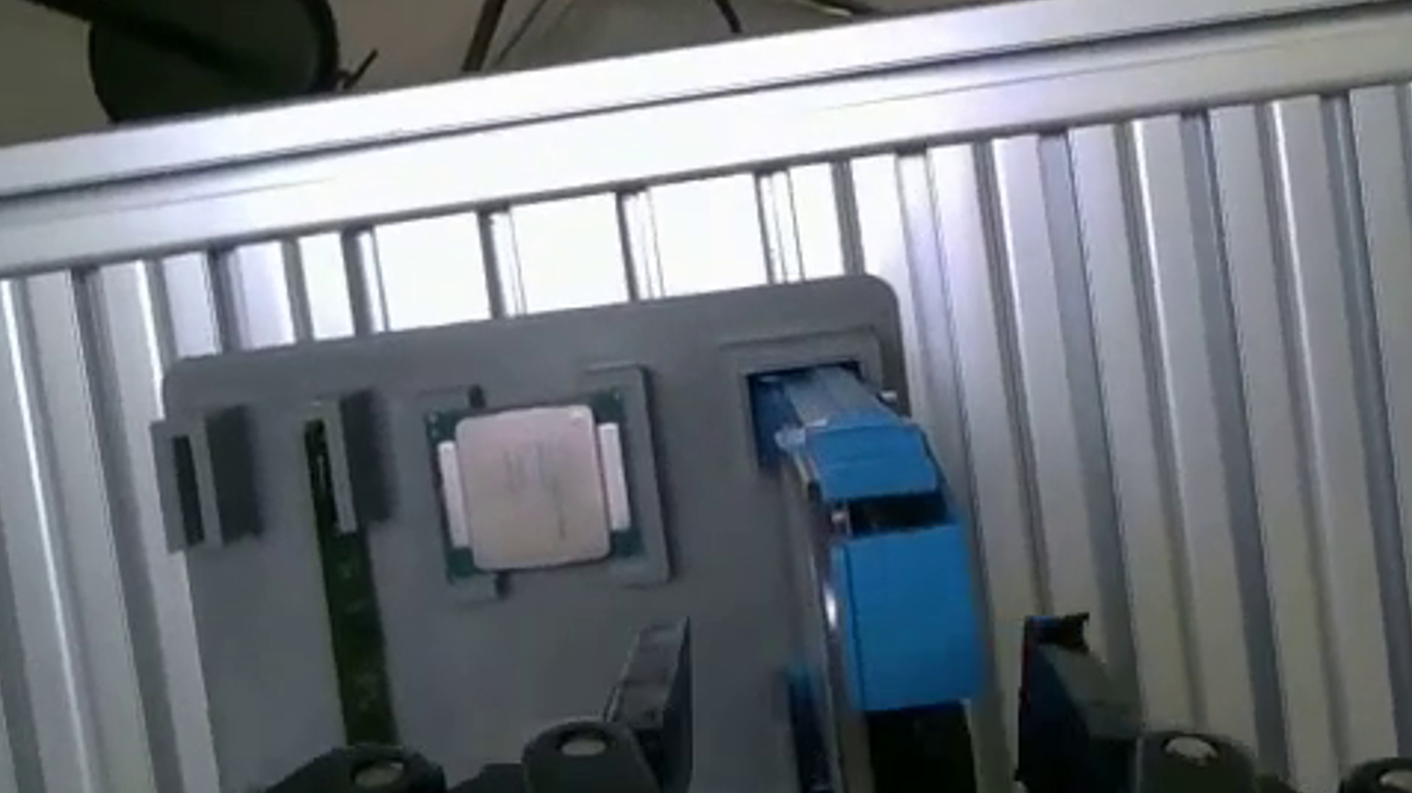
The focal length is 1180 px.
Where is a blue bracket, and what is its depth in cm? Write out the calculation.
Location: (854, 448)
Edges: (829, 552), (951, 506)
Size in the image = sqrt((951 - 829)^2 + (552 - 506)^2) = 130 px
Physical size: about 2.1 cm
Depth = focal length * physical size / size in the image = 1180 * 2.1 / 130 = 19.1 cm
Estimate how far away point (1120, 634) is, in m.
0.334
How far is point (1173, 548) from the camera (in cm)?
33.5
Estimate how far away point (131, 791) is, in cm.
32.8
